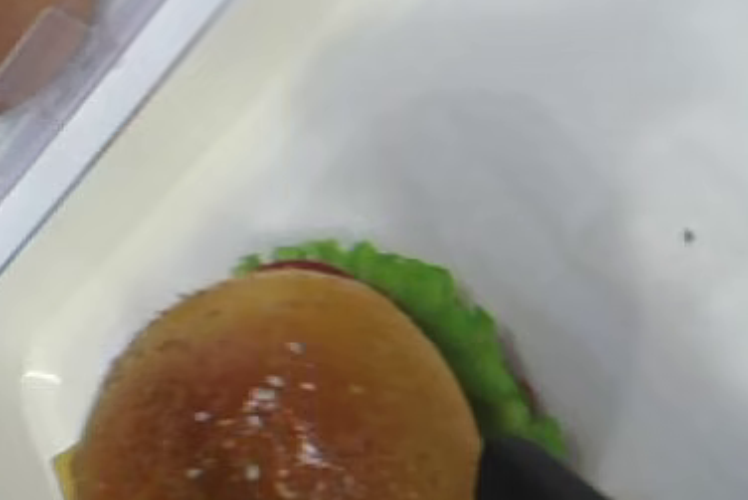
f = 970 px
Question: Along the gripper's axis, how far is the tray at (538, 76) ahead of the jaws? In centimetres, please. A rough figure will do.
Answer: 13 cm

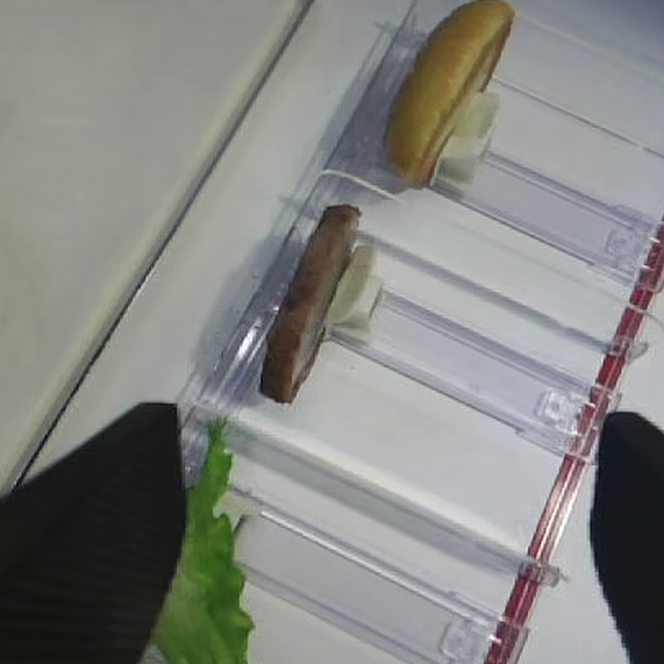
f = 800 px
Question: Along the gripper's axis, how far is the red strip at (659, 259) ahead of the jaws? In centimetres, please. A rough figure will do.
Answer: 29 cm

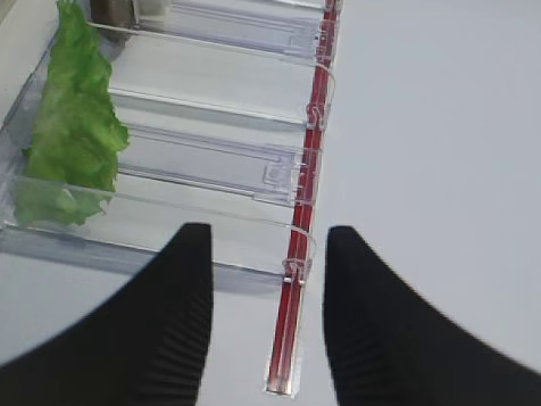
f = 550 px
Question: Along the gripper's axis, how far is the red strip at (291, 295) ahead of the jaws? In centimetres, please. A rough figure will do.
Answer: 14 cm

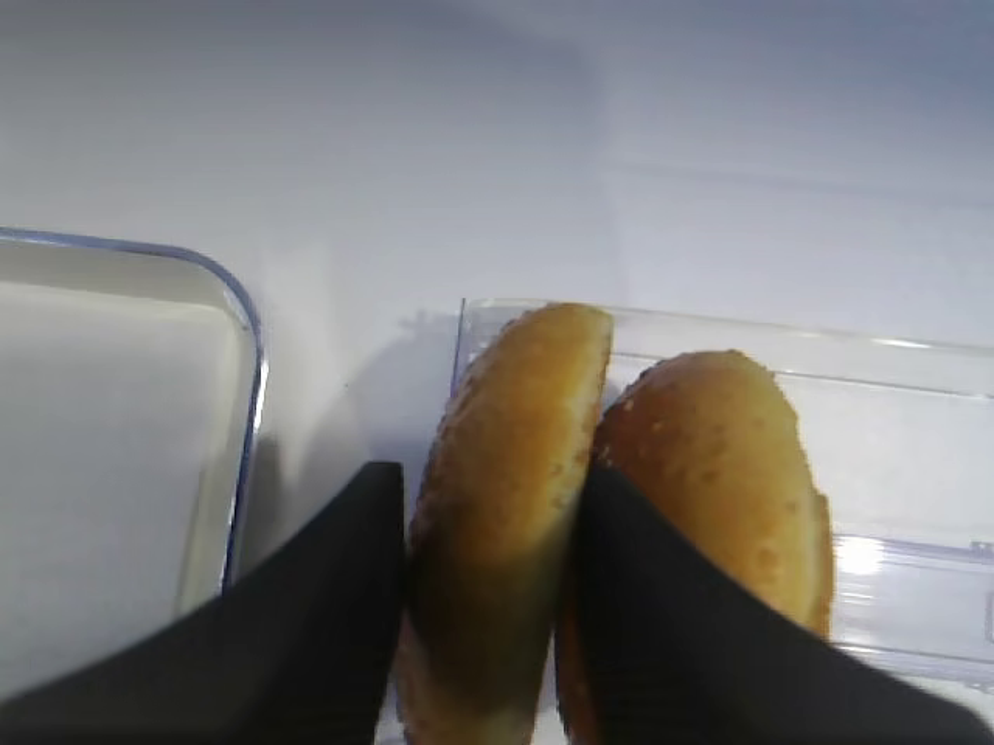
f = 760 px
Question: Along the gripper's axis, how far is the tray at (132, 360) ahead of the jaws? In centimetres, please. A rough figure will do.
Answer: 10 cm

